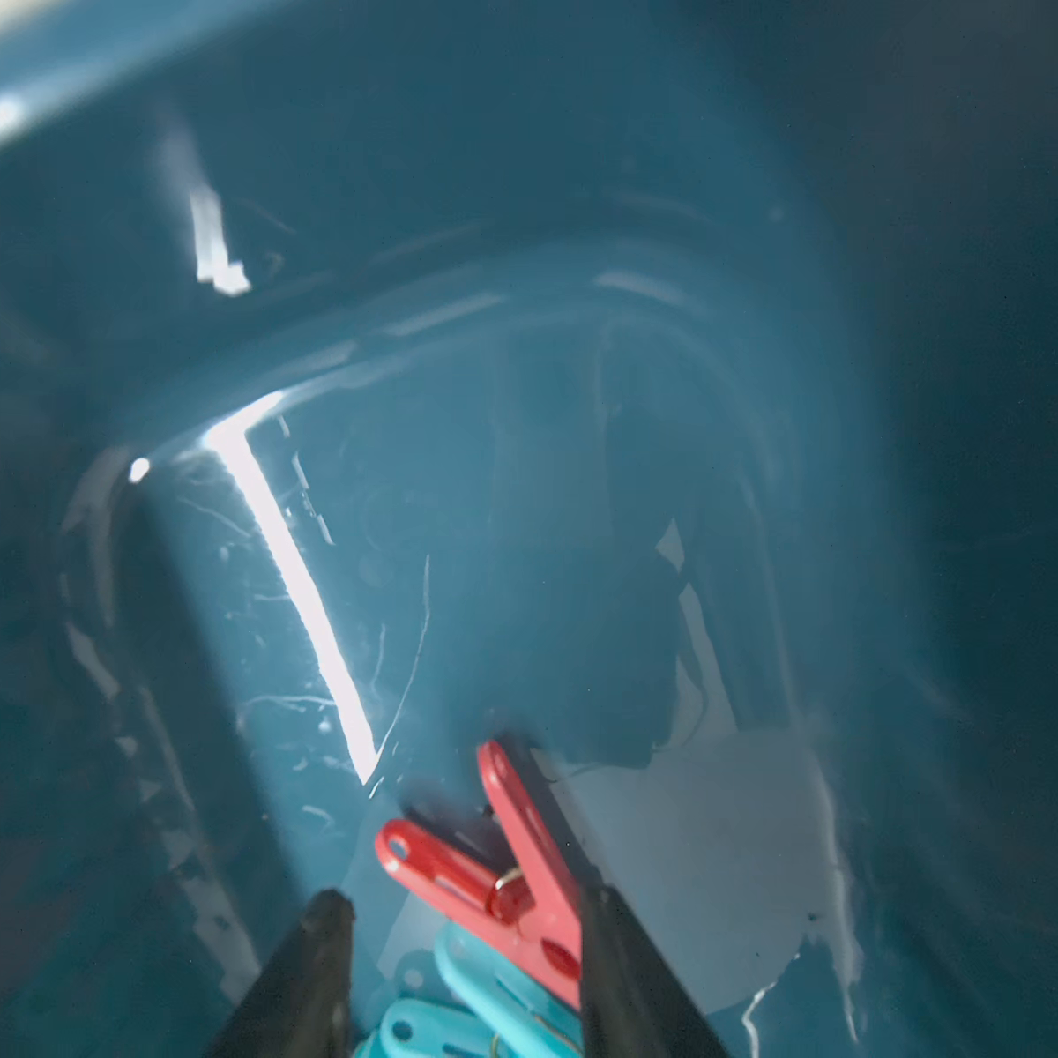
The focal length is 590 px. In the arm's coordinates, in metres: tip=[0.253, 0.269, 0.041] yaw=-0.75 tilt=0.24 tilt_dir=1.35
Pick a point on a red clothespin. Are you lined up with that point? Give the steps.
Red clothespin: at (529, 878)
Going straight down, the gripper lands at: (485, 808)
Gap right in the picture ≈ 0.008 m
Gap up in the picture ≈ -0.012 m
Picture right, in the arm's axes = (cos(yaw), sin(yaw)) = (cos(-0.75), sin(-0.75)) = (0.732, -0.682)
Picture up, in the arm's axes = (-sin(yaw), cos(yaw)) = (0.682, 0.732)
Move = gap right · picture right + gap up · picture up = 0.008 · (0.732, -0.682) + (-0.012) · (0.682, 0.732) = (-0.002, -0.014) m
New position = tip + move = (0.253, 0.269) + (-0.002, -0.014) = (0.251, 0.255) m
Distance to move = √((-0.002)² + (-0.014)²) = 0.014 m
Lined up (within 0.02 m)? 0.014 < 0.02, so yes
